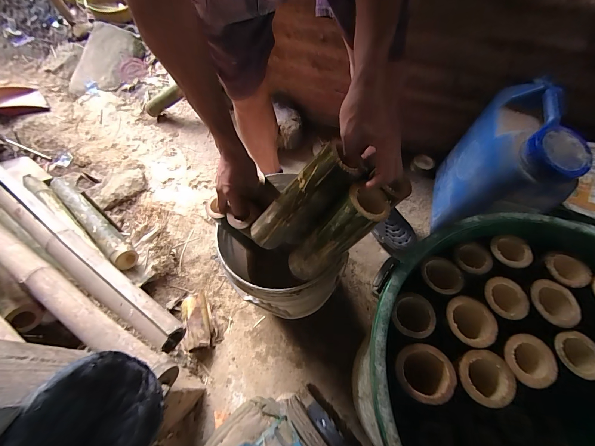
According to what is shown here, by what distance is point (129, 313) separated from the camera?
523 millimetres

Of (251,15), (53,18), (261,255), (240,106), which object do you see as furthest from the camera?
(53,18)

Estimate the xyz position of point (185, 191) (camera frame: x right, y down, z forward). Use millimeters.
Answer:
(-441, -125, 1166)

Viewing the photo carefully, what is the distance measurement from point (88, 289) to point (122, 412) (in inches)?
11.42

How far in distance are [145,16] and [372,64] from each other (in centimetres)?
29.9

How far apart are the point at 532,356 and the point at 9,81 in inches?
103.27

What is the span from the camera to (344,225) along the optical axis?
406 mm

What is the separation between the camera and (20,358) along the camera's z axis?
1.158 ft

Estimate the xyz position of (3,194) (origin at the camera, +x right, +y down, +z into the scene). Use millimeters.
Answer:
(-631, -61, 645)

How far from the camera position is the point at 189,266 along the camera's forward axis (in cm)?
98.9

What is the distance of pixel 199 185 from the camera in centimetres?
117.6

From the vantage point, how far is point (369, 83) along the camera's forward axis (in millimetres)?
352

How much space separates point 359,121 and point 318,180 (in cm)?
9.2

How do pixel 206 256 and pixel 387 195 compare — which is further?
pixel 206 256

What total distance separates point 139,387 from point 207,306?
1.836 ft

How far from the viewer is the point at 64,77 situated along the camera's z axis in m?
1.718

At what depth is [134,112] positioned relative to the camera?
1448mm

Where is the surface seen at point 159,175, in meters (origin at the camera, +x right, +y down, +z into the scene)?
(-0.566, -0.197, 1.215)

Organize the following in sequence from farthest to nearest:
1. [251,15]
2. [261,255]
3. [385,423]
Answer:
[261,255]
[251,15]
[385,423]

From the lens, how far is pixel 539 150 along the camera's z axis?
1.938 feet

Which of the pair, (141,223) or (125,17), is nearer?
(141,223)

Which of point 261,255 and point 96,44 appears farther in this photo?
point 96,44

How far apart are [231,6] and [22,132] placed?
1.413 meters
